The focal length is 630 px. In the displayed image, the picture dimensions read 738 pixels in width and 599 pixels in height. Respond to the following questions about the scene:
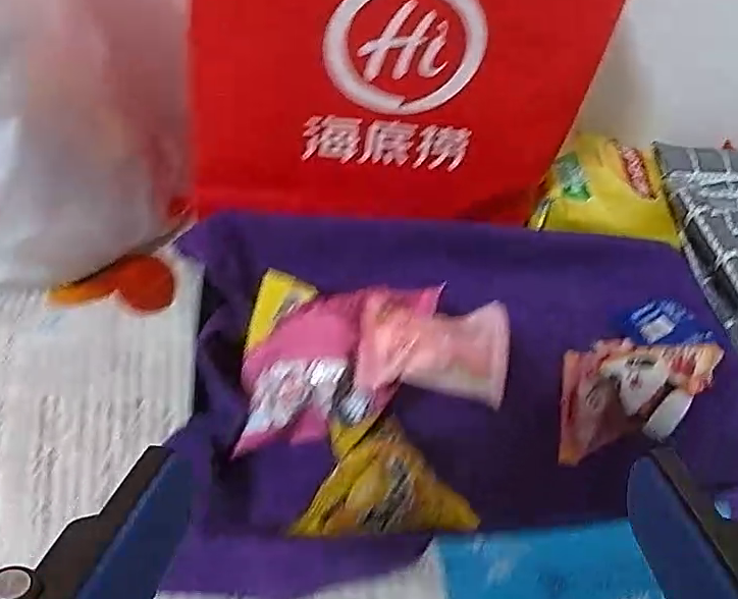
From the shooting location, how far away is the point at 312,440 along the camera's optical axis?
310 mm

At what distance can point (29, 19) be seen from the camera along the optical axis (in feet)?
0.772

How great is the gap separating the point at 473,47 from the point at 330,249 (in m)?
0.150

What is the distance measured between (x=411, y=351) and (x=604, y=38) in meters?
0.204

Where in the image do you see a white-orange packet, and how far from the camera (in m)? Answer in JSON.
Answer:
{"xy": [636, 395], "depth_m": 0.301}

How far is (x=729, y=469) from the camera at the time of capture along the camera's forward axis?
0.329 m

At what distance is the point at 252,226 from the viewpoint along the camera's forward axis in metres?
0.373

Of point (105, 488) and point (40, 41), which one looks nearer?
point (40, 41)

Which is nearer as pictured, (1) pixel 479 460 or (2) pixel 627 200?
(1) pixel 479 460

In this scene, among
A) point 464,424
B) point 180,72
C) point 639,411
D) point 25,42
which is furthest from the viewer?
point 180,72

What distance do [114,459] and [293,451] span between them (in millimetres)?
92

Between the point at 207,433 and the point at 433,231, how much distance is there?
0.644ft

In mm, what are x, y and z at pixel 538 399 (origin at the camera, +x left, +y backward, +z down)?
(-99, -356, 59)

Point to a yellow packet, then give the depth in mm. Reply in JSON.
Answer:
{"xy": [381, 487], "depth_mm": 253}

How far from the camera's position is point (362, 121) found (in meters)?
0.342

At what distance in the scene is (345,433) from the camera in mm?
284

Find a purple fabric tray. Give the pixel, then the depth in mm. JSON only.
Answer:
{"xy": [524, 283], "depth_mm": 413}

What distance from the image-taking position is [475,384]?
275mm

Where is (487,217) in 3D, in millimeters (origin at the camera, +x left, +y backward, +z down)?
(-78, -406, -54)

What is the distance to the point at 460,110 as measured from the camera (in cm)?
34.1

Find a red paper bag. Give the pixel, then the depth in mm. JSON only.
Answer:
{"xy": [412, 8], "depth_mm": 290}
